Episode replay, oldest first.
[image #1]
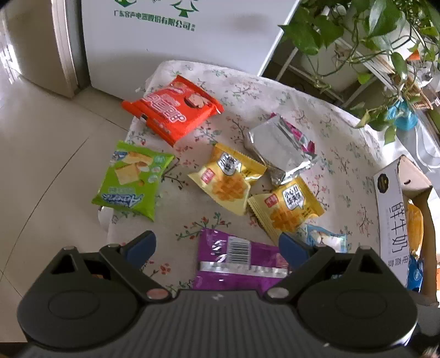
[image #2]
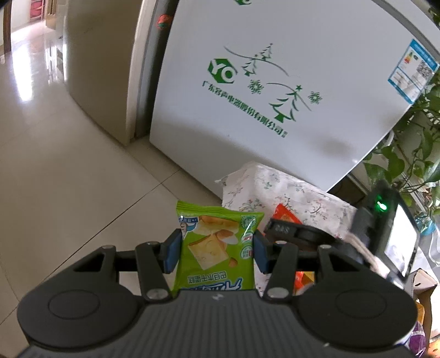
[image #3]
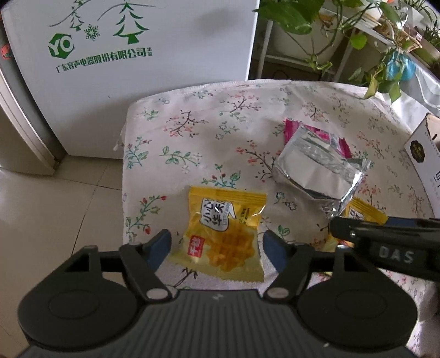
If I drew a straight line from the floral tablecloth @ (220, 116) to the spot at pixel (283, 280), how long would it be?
roughly 23.0 centimeters
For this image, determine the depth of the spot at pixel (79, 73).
roughly 28.4 centimeters
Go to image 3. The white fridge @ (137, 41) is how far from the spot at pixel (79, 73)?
roughly 14.8 centimeters
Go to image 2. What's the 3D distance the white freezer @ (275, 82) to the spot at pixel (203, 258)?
roughly 35.1 centimeters
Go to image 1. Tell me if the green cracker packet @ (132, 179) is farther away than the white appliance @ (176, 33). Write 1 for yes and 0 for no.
0
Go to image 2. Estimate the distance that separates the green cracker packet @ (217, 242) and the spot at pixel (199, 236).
roughly 1.2 centimeters
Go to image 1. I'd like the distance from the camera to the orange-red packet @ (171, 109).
roughly 23.2 centimeters
